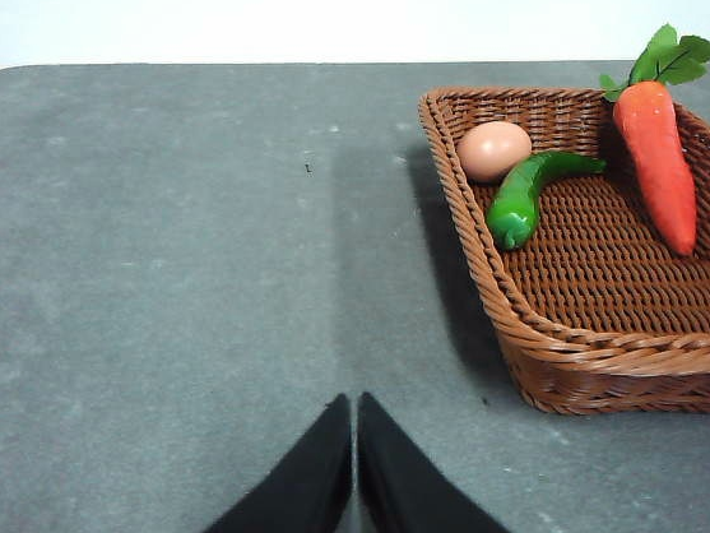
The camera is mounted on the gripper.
* **closest to lens, point column 436, row 21 or point column 12, row 230:** Point column 12, row 230.
* **less depth (the pinkish egg at pixel column 492, row 148 vs the green pepper at pixel column 524, row 194):** The green pepper.
* **sensor-to-brown wicker basket at pixel column 601, row 360 distance:** 213mm.
* **depth to the carrot at pixel column 659, row 162:** 383mm.
* **farthest of point column 442, row 287 and point column 324, row 222:** Point column 324, row 222.
* **depth of point column 432, row 149:** 364mm.
* **nearer of point column 474, row 209 and point column 154, row 8:** Point column 474, row 209.
